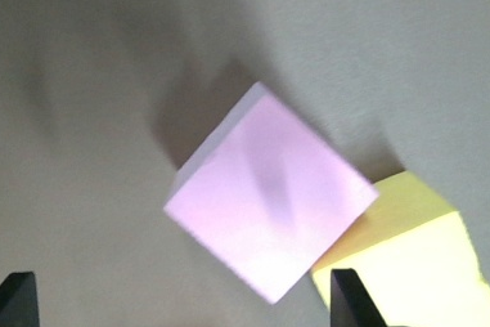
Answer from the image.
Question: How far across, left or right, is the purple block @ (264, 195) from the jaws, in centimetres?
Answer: Relative to the jaws, the side-to-side position of the purple block @ (264, 195) is 2.9 centimetres right.

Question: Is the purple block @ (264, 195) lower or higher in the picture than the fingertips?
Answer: The purple block @ (264, 195) is higher in the picture.

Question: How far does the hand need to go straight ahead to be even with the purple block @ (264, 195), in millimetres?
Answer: The forward distance from the fingertips along the gripper's pointing direction to the purple block @ (264, 195) is 33 millimetres.

